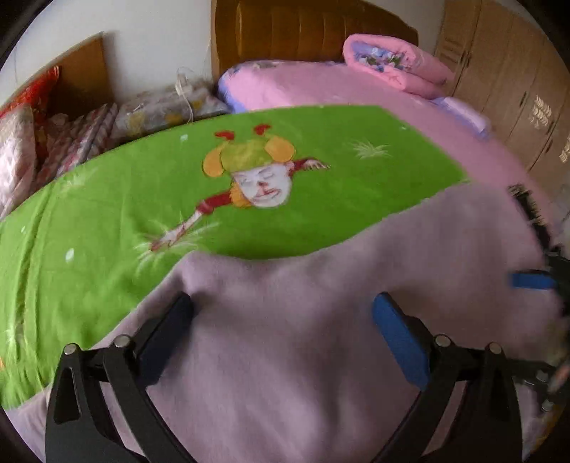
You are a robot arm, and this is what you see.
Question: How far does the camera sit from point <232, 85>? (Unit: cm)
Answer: 79.5

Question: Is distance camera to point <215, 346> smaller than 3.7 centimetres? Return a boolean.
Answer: False

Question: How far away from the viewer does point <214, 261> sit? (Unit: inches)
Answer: 4.5

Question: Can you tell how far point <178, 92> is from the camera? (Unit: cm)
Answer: 80.5

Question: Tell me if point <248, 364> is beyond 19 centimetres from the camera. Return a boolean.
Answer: False

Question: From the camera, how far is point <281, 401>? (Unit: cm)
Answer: 8.2

